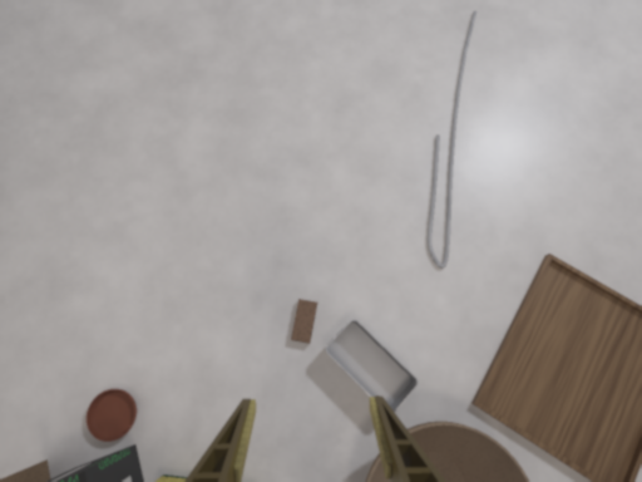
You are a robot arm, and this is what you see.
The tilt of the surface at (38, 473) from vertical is 12 degrees.
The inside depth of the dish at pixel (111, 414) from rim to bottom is 1 cm.
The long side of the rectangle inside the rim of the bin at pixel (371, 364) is 10 cm.
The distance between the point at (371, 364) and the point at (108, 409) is 32 cm.
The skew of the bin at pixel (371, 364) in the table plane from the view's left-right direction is 44 degrees.
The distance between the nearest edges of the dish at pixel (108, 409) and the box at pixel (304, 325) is 19 cm.
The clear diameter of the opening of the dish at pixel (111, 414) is 5 cm.
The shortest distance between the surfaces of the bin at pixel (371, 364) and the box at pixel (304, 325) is 2 cm.
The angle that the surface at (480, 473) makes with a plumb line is 41 degrees.
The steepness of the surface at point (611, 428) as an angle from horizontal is 0 degrees.
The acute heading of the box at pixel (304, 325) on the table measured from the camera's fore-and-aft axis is 9 degrees.
